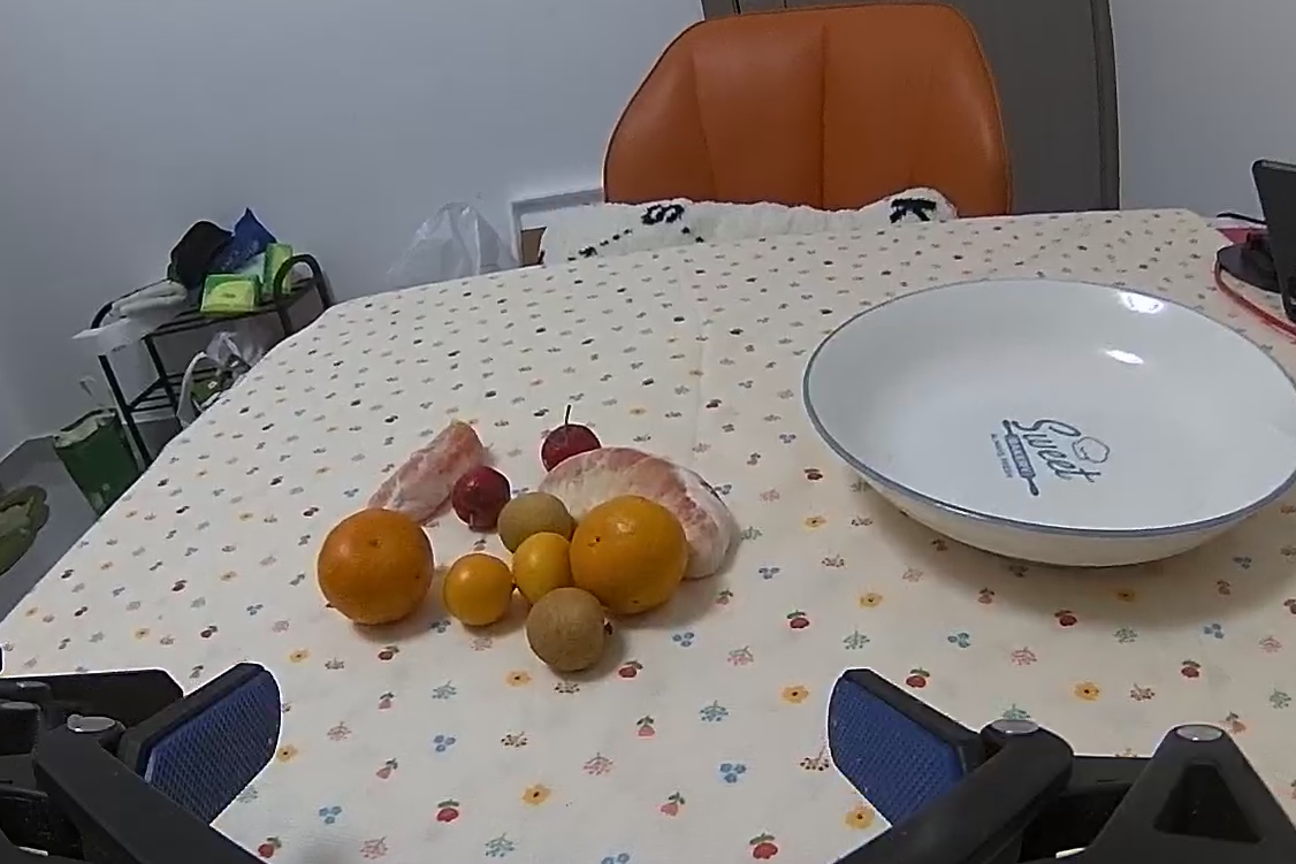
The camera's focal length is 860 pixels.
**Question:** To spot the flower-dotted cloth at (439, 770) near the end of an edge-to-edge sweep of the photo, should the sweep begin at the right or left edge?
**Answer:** right

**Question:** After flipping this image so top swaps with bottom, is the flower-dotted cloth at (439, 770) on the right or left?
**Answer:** left

